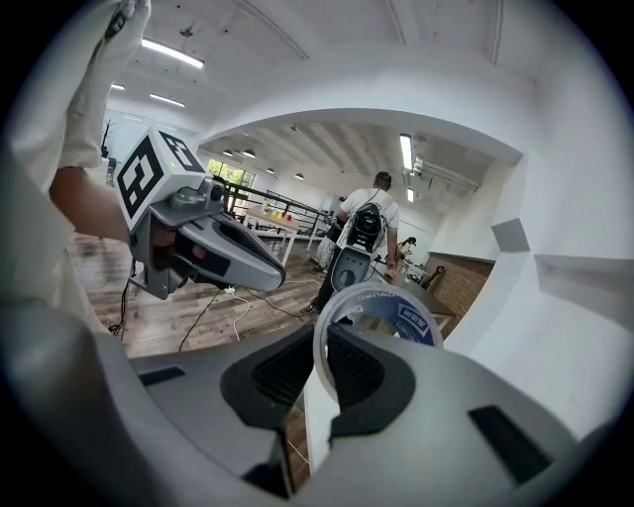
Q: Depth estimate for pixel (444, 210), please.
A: 177.7 inches
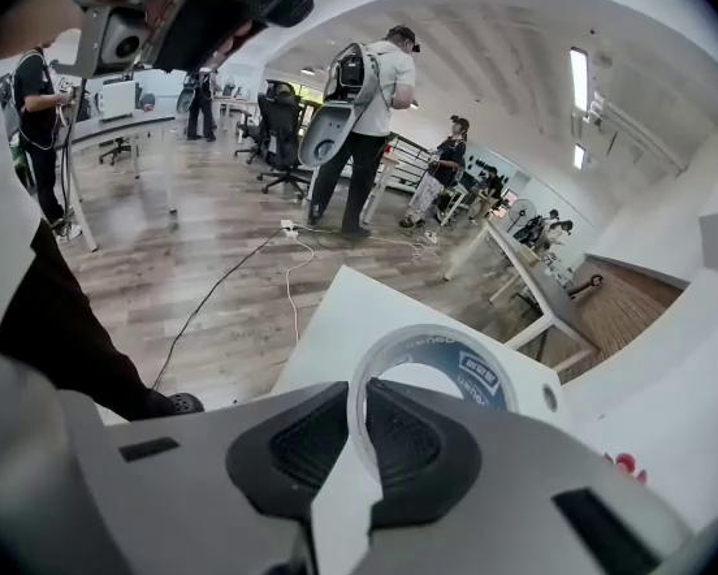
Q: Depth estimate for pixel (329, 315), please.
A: 9.9 inches
